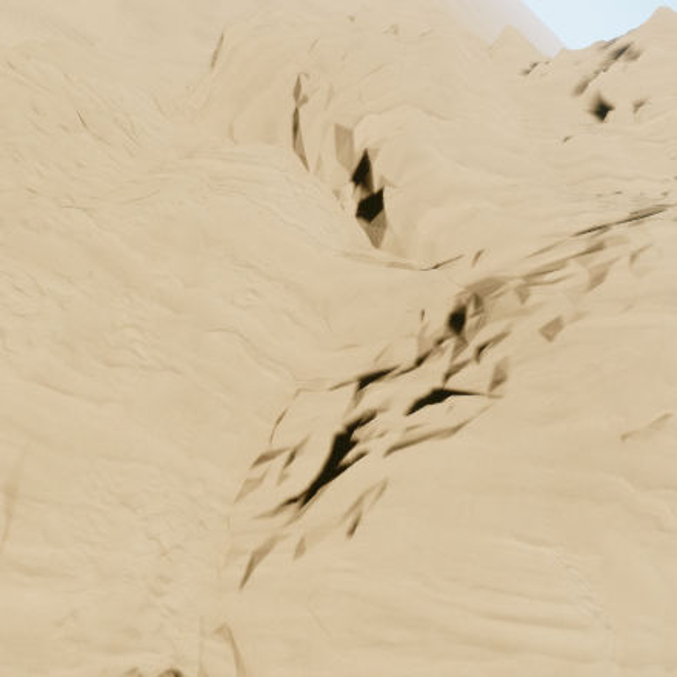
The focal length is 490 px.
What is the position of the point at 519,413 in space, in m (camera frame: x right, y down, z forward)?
(4.63, 1.85, 13.10)

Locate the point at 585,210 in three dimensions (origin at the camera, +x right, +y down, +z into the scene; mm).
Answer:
(7897, -4191, 15810)

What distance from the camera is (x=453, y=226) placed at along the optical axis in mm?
16151

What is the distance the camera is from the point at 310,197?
1797 centimetres

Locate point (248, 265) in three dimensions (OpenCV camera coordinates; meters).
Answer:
(-2.93, -2.42, 15.65)

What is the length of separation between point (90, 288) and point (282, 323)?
5.76 m

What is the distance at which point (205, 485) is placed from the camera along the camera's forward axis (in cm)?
1351

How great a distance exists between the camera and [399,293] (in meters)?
16.2

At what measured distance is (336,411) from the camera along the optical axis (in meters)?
14.9

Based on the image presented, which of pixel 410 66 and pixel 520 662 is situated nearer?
pixel 520 662

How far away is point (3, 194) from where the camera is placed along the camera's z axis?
1193cm

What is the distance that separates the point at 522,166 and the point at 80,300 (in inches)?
572

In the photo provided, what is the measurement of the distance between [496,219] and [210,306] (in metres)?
9.28

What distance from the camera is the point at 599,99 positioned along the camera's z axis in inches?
898

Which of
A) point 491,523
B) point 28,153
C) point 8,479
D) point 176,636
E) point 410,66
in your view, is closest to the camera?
point 8,479

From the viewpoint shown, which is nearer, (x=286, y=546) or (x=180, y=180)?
(x=286, y=546)

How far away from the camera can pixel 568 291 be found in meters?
13.4

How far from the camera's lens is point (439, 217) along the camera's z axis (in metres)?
16.1

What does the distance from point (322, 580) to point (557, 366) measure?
760 centimetres

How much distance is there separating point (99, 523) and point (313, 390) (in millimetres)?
6837

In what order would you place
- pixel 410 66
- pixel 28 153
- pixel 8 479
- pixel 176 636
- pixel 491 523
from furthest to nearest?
pixel 410 66, pixel 28 153, pixel 491 523, pixel 176 636, pixel 8 479

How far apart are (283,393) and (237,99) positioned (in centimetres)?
1384

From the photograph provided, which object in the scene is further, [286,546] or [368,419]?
[368,419]
